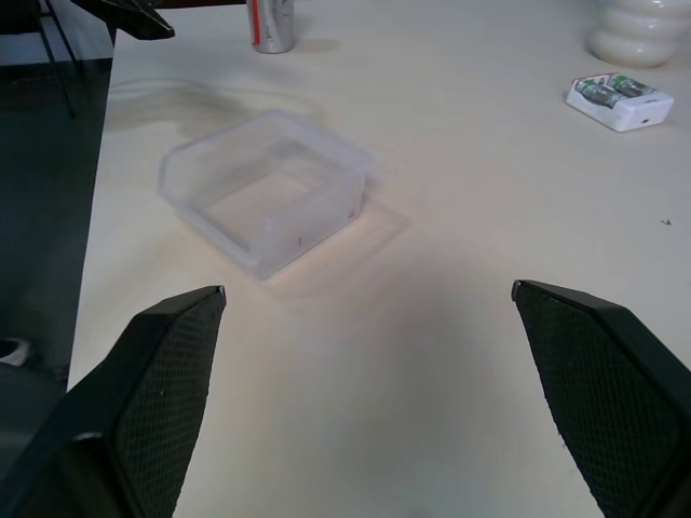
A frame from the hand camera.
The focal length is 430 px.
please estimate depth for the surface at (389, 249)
278 mm
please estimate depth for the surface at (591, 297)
83 mm
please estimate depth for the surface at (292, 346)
222 mm
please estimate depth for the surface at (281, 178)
329 mm
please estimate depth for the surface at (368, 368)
213 mm
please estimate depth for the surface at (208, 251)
272 mm
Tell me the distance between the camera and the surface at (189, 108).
413 mm
